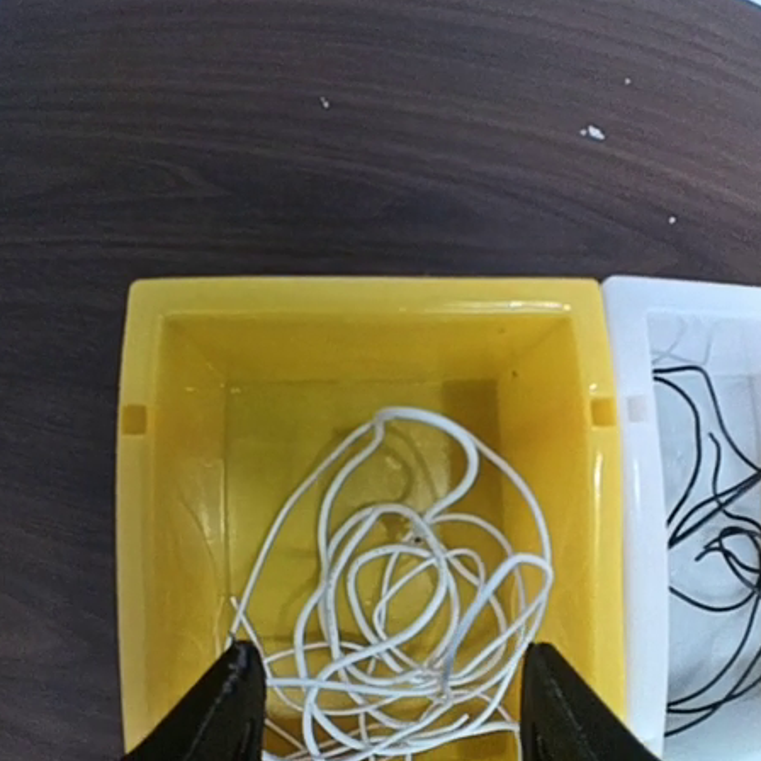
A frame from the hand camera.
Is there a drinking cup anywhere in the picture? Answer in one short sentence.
No, there is no drinking cup in the picture.
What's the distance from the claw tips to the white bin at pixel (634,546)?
68 mm
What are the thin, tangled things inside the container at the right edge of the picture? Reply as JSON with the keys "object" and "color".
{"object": "cords", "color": "black"}
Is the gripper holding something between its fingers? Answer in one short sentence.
No, the gripper's fingers are apart and nothing is gripped between them.
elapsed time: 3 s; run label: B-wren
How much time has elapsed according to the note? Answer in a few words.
3 seconds
